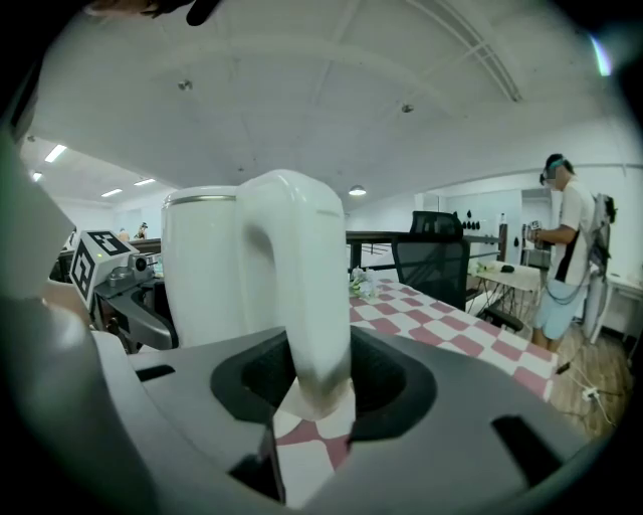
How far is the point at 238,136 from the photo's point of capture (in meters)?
2.675

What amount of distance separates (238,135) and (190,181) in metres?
1.661

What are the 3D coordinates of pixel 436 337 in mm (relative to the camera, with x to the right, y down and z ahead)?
(287, 211, 304)

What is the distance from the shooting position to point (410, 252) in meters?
0.759

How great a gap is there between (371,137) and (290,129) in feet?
6.341

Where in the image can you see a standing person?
(568, 252)

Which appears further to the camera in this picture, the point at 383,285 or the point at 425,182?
the point at 425,182

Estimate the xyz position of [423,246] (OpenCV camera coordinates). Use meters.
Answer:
(0.560, -0.042, 0.758)

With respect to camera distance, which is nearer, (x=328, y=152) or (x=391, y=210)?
(x=328, y=152)

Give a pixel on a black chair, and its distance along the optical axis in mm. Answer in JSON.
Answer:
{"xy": [437, 267], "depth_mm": 727}

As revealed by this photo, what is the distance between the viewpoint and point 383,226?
511.3 cm

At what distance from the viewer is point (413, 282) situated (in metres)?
0.723

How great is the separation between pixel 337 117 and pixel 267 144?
181.3 centimetres

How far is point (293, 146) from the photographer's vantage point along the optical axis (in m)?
3.400

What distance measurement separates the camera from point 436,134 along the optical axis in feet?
7.640

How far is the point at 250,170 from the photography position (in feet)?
13.951

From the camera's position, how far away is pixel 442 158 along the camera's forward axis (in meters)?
2.442

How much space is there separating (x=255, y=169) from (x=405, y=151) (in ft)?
14.530

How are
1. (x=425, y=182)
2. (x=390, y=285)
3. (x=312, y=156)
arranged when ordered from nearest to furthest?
(x=390, y=285)
(x=425, y=182)
(x=312, y=156)
